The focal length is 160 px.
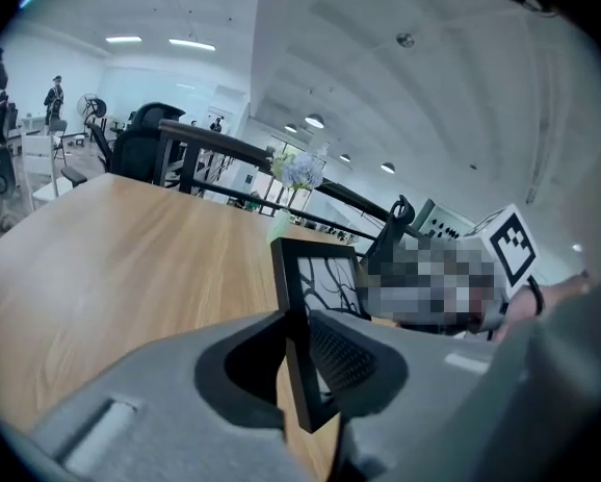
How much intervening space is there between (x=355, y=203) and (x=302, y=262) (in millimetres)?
936

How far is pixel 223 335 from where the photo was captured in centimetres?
7.4

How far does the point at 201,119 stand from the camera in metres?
3.261

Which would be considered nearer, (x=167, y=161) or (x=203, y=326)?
(x=203, y=326)

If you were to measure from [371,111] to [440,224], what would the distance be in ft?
17.642

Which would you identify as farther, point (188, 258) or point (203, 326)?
point (188, 258)

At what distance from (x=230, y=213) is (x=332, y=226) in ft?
2.174

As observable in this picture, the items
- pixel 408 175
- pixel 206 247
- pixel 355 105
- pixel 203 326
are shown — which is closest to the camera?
pixel 203 326

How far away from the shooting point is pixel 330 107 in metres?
4.176

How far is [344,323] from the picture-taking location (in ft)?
0.283

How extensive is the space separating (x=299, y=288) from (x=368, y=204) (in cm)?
103.2

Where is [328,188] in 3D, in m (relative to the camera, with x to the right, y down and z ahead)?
(0.155, -0.292, 0.847)

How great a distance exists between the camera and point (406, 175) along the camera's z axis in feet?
18.125

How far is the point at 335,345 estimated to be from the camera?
8.3 cm

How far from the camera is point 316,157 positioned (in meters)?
0.353

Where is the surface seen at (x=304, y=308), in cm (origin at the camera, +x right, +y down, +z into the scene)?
(0.3, 5.4, 11.9)

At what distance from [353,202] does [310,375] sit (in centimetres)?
97.1

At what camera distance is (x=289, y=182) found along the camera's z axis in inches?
14.34

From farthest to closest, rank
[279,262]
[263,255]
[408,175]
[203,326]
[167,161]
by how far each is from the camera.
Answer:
[408,175], [167,161], [263,255], [203,326], [279,262]

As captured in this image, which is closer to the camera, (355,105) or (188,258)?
(188,258)

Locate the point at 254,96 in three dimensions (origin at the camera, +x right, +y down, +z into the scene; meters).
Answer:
(-1.176, -3.707, 3.045)

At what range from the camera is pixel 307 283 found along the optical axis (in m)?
0.127

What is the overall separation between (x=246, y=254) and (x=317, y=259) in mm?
338
